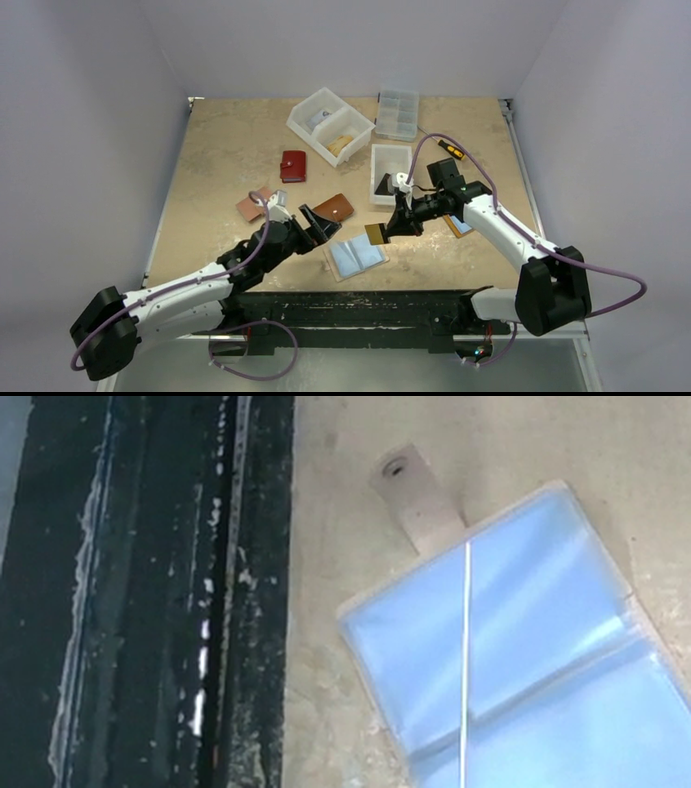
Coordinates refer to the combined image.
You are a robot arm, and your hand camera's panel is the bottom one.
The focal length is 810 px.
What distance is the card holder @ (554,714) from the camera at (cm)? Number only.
27
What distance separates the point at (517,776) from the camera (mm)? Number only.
266
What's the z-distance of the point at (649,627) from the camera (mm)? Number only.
273
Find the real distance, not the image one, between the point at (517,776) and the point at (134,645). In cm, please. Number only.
18
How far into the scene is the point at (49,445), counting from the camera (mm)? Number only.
430
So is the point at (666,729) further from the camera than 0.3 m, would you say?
No
